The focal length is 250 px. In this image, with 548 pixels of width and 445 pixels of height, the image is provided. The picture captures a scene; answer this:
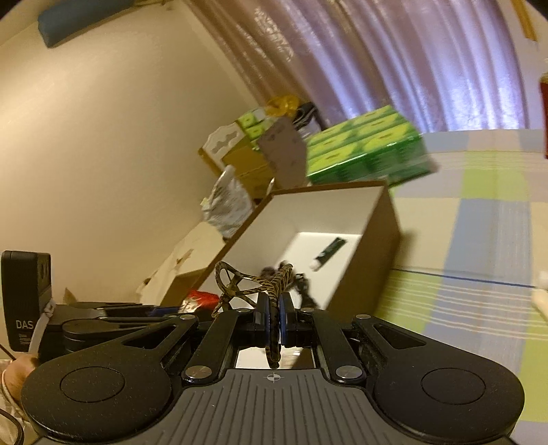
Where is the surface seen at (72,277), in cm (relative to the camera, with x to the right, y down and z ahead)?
(-127.6, 25.9, 123.9)

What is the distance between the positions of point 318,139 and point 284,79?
4.222 feet

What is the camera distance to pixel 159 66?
4.660 ft

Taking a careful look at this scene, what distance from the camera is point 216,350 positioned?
0.067 meters

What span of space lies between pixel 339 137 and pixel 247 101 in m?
1.640

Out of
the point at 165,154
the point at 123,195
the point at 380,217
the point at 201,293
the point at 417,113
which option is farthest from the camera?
the point at 165,154

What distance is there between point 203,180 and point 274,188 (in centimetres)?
72.8

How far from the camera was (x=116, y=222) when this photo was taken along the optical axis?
1412 millimetres

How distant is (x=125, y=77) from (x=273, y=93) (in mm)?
1125

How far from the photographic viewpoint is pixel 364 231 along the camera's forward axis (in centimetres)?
29.5

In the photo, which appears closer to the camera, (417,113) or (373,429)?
(373,429)

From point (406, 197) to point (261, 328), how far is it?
1.579 ft

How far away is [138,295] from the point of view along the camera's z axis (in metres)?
1.501

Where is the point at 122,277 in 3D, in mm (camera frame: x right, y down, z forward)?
(-993, 271, 1463)

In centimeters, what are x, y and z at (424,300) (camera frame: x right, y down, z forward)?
(21.1, 8.9, 30.6)

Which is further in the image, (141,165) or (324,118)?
(324,118)

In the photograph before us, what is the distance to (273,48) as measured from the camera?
142.9 cm

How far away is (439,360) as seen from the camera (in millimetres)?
54

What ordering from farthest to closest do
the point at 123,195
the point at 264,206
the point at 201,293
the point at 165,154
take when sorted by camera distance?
the point at 165,154
the point at 123,195
the point at 264,206
the point at 201,293

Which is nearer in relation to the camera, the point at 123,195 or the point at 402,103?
the point at 402,103

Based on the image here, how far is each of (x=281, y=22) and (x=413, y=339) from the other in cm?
182.4

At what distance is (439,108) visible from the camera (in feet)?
3.753

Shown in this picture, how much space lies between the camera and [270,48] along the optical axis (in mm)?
1436
